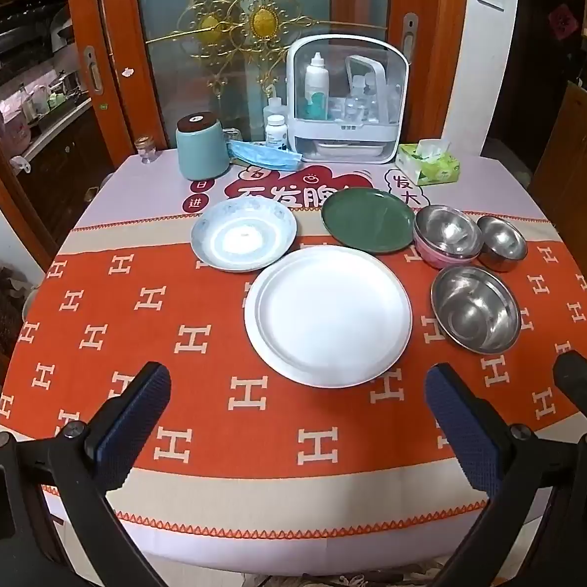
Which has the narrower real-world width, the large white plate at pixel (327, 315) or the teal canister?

The teal canister

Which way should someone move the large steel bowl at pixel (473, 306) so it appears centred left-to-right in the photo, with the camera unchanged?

Left

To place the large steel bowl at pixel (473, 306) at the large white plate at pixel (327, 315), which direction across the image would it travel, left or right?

Left

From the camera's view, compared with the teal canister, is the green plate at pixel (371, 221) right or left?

Right

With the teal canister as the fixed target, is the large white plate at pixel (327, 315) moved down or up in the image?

Up

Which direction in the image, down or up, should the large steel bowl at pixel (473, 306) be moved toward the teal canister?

Up

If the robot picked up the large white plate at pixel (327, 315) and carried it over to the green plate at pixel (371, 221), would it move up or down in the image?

Up

